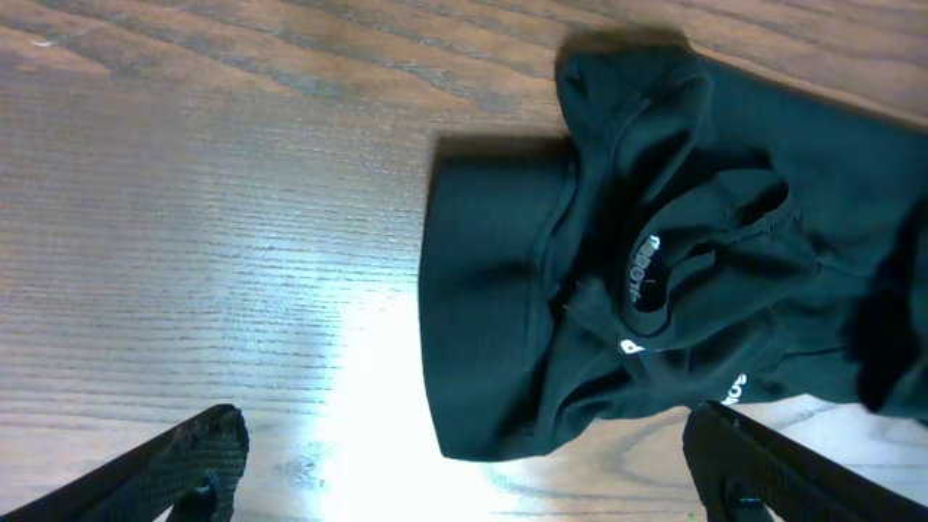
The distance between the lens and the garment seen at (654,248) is 239 mm.
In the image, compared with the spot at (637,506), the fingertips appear higher.
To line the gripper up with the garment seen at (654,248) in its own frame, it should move 96 mm to the right and 27 mm down.
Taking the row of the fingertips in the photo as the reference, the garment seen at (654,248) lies above it.
